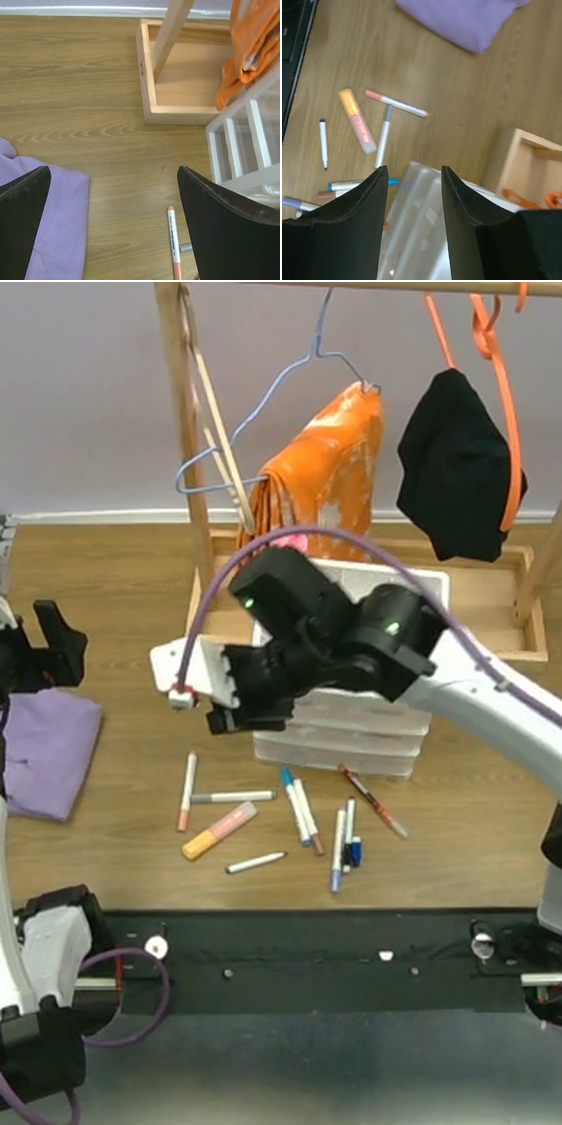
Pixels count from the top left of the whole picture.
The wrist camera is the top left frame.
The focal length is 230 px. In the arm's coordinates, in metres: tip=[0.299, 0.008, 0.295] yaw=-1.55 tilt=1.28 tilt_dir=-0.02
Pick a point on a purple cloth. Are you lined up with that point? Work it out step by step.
Purple cloth: pixel (58, 221)
Going straight down, the gripper lands at: (96, 215)
Offset right in the image ~ -0.061 m
Offset up in the image ~ -0.014 m
Image right, in the arm's axes = (cos(yaw), sin(yaw)) = (cos(-1.55), sin(-1.55)) = (0.021, -1.000)
Image up, in the arm's axes = (-sin(yaw), cos(yaw)) = (1.000, 0.021)
Move = offset right * image right + offset up * image up = -0.061 * (0.021, -1.000) + (-0.014) * (1.000, 0.021) = (-0.015, 0.061) m
Target = tip + move = (0.299, 0.008) + (-0.015, 0.061) = (0.284, 0.069) m
Length of the move = sqrt((-0.015)**2 + 0.061**2) = 0.063 m
Lined up (within 0.02 m)? 0.063 >= 0.02, so no
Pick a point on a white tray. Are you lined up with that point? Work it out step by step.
White tray: pixel (252, 125)
Going straight down, the gripper lands at: (96, 215)
Offset right in the image ~ 0.226 m
Offset up in the image ~ 0.119 m
Image right, in the arm's axes = (cos(yaw), sin(yaw)) = (cos(-1.55), sin(-1.55)) = (0.021, -1.000)
Image up, in the arm's axes = (-sin(yaw), cos(yaw)) = (1.000, 0.021)
Move = offset right * image right + offset up * image up = 0.226 * (0.021, -1.000) + 0.119 * (1.000, 0.021) = (0.124, -0.224) m
Target = tip + move = (0.299, 0.008) + (0.124, -0.224) = (0.423, -0.216) m
Length of the move = sqrt(0.124**2 + (-0.224)**2) = 0.256 m
Lined up (within 0.02 m)? 0.256 >= 0.02, so no
